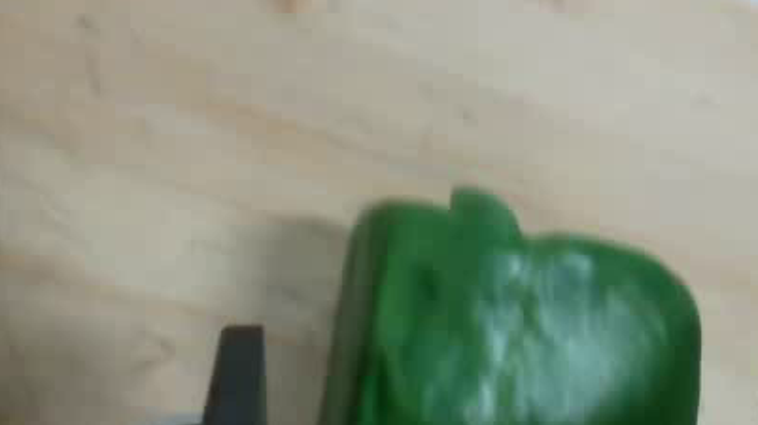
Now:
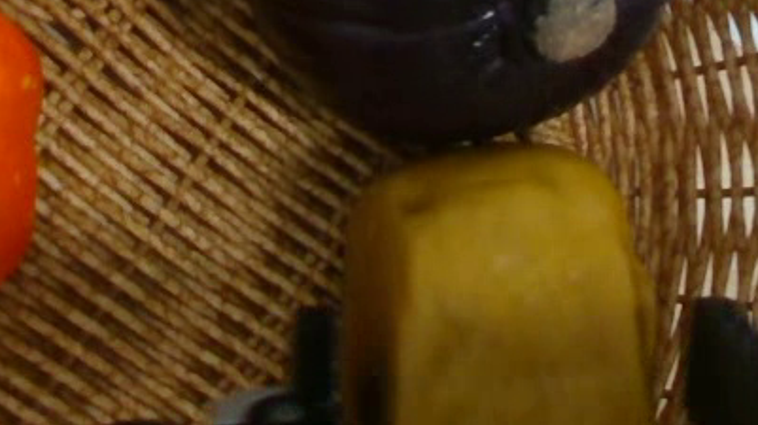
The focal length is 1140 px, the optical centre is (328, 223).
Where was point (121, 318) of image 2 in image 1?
out of view
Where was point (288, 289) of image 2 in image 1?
out of view
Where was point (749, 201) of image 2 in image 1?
out of view
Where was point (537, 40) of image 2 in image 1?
out of view
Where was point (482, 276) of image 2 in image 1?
out of view
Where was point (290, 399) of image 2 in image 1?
on the gripper
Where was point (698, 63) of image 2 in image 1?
out of view
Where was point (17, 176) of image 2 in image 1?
out of view
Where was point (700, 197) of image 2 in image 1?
out of view
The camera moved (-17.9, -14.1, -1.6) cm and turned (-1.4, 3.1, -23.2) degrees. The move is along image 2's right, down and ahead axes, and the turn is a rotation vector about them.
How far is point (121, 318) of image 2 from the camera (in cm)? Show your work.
Same point in image 1: out of view, so can't triangulate
Estimated depth ≈ 21.8 cm
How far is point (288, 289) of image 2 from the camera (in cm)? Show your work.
Same point in image 1: out of view, so can't triangulate
Estimated depth ≈ 22.9 cm
